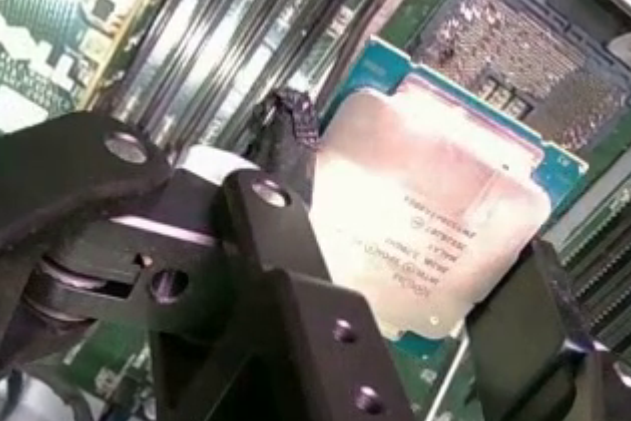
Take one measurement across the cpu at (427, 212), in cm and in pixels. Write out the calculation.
Actual span ≈ 4.2 cm
Edges: (318, 146), (509, 263)
Span in the image = √((509 − 318)² + (263 − 146)²) = 224 px
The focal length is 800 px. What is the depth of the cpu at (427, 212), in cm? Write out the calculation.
Distance = focal length × actual span ÷ span in the image = 800 × 4.2 ÷ 224 = 15.0 cm
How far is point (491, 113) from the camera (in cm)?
14.6
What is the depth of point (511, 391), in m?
0.13
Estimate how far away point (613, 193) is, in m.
0.20
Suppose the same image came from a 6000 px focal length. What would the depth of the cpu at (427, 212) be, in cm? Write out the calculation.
Distance = focal length × actual span ÷ span in the image = 6000 × 4.2 ÷ 224 = 112.5 cm
